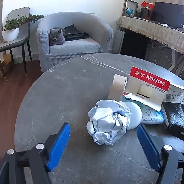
Need the closer of the crumpled paper ball @ (108, 122) and the card package @ (149, 88) to the camera.
A: the card package
B: the crumpled paper ball
-> B: the crumpled paper ball
Width of the crumpled paper ball @ (108, 122) please.
A: 0.042 m
B: 0.077 m
C: 0.142 m
-> A: 0.042 m
